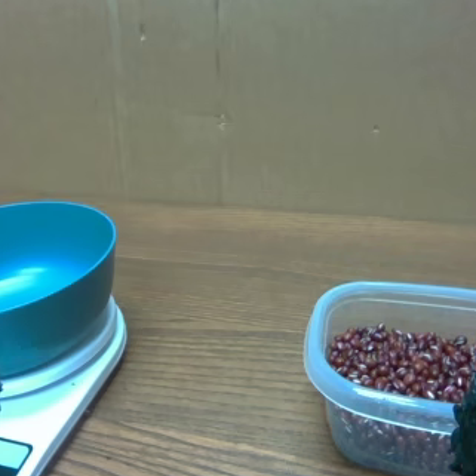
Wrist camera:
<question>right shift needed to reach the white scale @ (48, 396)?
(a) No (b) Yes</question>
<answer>(a) No</answer>
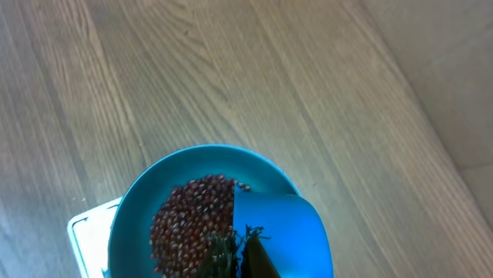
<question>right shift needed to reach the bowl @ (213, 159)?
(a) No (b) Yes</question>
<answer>(a) No</answer>
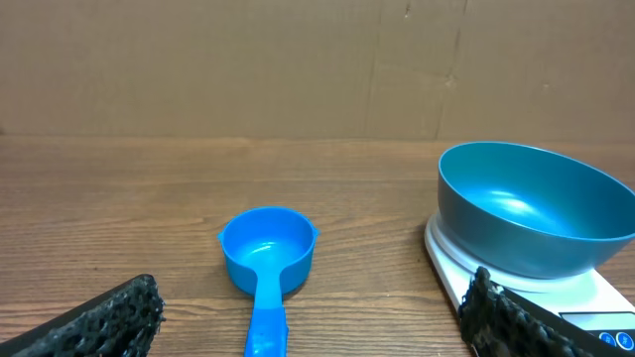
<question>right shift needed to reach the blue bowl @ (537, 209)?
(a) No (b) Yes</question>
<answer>(b) Yes</answer>
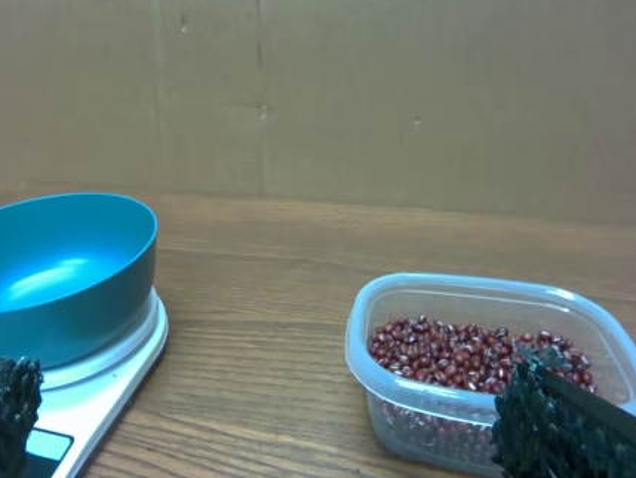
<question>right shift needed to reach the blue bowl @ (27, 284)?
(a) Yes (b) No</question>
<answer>(b) No</answer>
